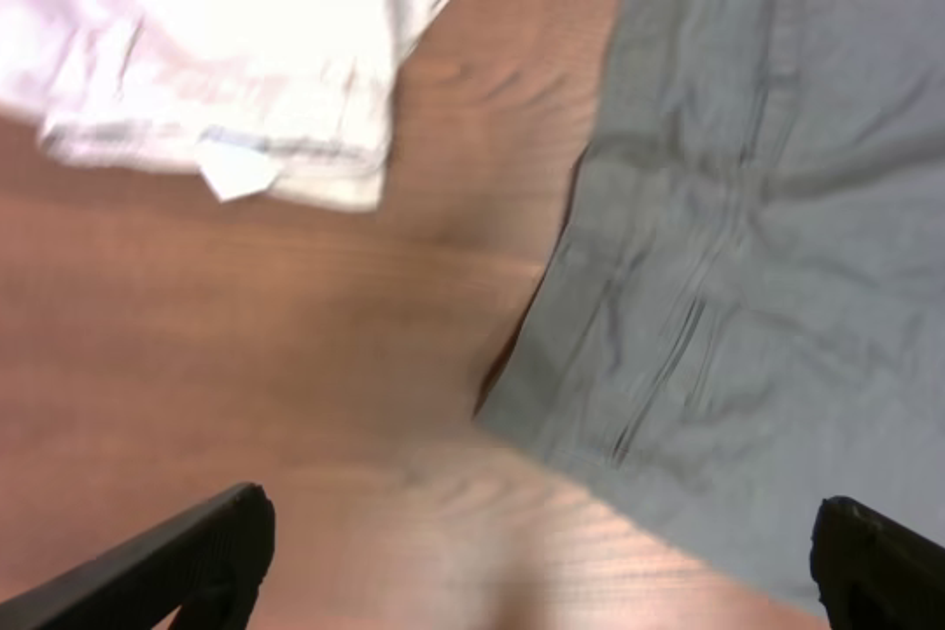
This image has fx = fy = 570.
Looking at the gripper, is the grey fabric @ (814, 331) off to its left or its right? Tell me briefly.
Answer:
That's right.
Where along the depth axis is the grey fabric @ (814, 331), counting from the camera? Tell me briefly.
Answer:
It's roughly 39.1 cm from the lens.
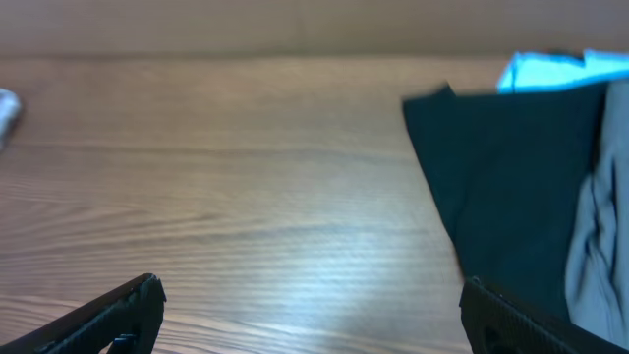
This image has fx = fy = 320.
Looking at the gripper, is the grey fabric @ (597, 265) off to its left or its right? Tell me briefly.
Answer:
That's right.
Where along the depth axis is the grey fabric @ (597, 265), counting from the camera? Tell me briefly.
Answer:
It's roughly 31.2 cm from the lens.
